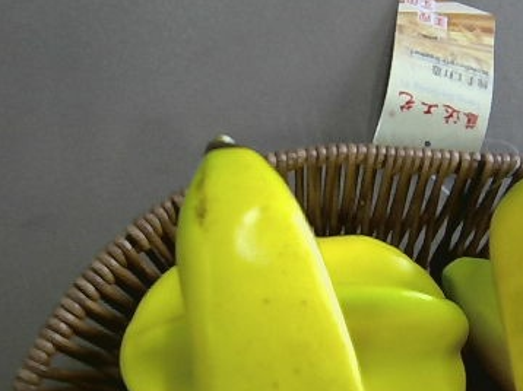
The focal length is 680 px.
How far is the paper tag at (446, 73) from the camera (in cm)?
27.3
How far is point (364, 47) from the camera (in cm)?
26.8
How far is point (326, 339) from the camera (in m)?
0.13
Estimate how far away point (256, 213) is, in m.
0.14
